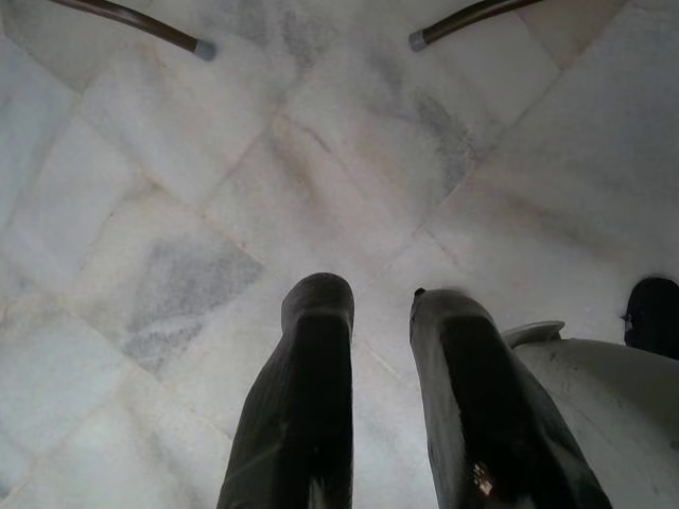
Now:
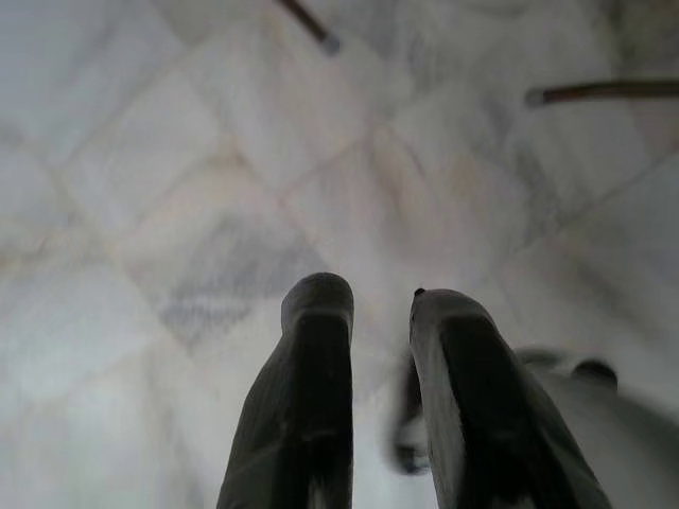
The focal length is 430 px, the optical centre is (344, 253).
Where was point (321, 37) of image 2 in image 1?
[194, 45]
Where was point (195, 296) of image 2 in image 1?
[149, 324]
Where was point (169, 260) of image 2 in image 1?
[117, 297]
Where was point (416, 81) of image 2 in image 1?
[298, 59]
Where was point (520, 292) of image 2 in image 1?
[453, 240]
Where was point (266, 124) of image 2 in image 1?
[168, 145]
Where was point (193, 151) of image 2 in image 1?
[110, 190]
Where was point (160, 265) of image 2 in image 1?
[111, 304]
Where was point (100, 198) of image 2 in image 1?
[41, 257]
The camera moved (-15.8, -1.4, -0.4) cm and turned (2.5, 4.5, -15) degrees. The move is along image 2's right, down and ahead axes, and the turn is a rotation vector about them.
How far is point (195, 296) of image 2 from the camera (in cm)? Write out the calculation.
In image 1: (149, 324)
Lens distortion: small
With the camera's turn undone = (149, 324) rotated by (-2.5, -4.5, 15) degrees = (91, 286)
Shift in x = 91 - 195 = -104 px
Pixels from centre = 91 - 344 = -253 px
Depth = (focal length × move right - pixels from centre × move ahead) / shift = (430 × (-15.8) - (-253) × (-0.4)) / (-104) = (-6794 - 101.2) / (-104) = -6895.2 / (-104) = 66.3 cm
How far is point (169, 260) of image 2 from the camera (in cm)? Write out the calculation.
In image 1: (117, 297)
Lens distortion: small
With the camera's turn undone = (117, 297) rotated by (-2.5, -4.5, 15) degrees = (65, 250)
Shift in x = 65 - 169 = -104 px
Pixels from centre = 65 - 344 = -279 px
Depth = (focal length × move right - pixels from centre × move ahead) / shift = (430 × (-15.8) - (-279) × (-0.4)) / (-104) = (-6794 - 111.6) / (-104) = -6905.6 / (-104) = 66.4 cm
